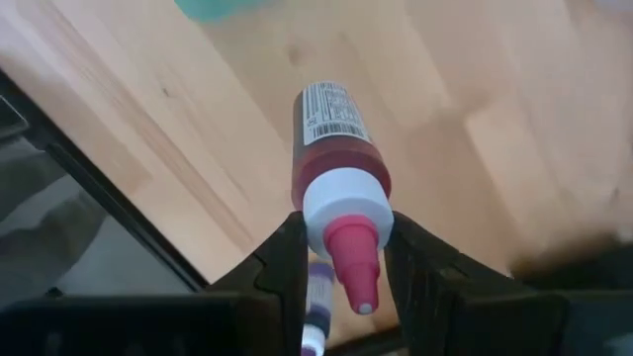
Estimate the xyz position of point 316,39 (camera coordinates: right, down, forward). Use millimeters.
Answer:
(1, -111, 255)

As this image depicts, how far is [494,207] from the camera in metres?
0.30

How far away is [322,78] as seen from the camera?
26.7 centimetres

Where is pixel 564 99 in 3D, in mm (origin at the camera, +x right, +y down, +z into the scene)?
(200, -63, 255)

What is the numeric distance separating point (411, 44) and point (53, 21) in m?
0.30

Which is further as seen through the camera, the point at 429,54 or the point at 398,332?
the point at 398,332

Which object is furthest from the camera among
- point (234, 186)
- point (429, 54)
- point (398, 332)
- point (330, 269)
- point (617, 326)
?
point (398, 332)

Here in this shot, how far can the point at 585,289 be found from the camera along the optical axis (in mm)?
276

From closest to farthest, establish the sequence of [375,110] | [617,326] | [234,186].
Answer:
[617,326]
[375,110]
[234,186]

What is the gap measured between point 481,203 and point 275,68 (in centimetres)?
22.4

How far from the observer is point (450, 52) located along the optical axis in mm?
249

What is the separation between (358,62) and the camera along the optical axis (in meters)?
0.26

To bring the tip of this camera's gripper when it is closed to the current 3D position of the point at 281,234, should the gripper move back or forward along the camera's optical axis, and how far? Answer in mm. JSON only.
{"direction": "back", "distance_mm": 26}

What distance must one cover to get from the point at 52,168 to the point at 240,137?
0.679 ft

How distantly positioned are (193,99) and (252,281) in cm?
26.2

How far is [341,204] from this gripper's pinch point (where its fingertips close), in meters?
0.02

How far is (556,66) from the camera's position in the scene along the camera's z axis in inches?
9.69

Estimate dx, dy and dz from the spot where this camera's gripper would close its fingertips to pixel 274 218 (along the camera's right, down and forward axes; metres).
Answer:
(-0.052, 0.022, 0.224)

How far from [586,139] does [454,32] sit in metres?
0.15

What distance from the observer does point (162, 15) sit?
0.26 metres

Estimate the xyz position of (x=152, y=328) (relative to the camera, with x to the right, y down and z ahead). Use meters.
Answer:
(-0.018, 0.017, 0.036)

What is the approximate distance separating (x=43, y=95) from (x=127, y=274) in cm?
21.6

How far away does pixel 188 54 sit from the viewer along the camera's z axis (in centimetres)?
27.1

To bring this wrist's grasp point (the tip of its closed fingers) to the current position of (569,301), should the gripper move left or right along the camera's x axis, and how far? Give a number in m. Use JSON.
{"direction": "right", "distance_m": 0.018}

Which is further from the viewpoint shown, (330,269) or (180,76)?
(330,269)

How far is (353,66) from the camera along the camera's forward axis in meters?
0.26

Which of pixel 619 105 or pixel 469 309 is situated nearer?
pixel 469 309
